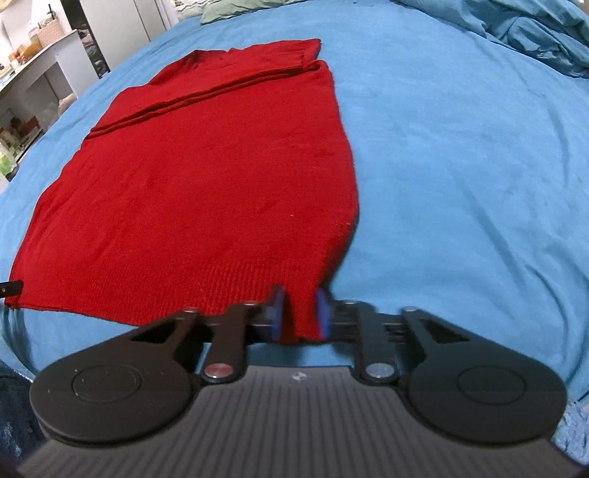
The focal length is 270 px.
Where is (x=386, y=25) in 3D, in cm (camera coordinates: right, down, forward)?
(20.3, -50.3, 48.5)

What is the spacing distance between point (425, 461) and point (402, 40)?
583 mm

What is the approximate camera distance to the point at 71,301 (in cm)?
15.2

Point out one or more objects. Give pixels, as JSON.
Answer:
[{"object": "rumpled blue duvet", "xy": [515, 33]}]

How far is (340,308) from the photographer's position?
103 millimetres

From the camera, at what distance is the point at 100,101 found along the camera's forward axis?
1.939 feet

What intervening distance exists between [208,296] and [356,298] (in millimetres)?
78

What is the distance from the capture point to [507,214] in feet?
0.49

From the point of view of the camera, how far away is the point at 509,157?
0.18m

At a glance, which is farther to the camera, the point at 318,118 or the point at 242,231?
the point at 318,118

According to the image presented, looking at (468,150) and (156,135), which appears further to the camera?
(156,135)

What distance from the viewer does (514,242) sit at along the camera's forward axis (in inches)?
5.39

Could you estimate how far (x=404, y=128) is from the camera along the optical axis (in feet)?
0.73

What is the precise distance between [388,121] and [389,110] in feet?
0.07

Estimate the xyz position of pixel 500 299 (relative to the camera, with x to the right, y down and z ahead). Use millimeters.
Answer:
(109, 33, 119)

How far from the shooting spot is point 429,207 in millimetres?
164

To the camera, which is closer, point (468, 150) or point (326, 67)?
point (468, 150)
